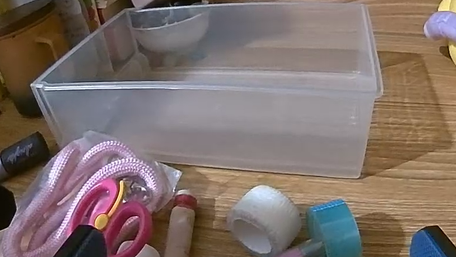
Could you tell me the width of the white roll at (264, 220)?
For the white roll at (264, 220), the width is 3.5cm.
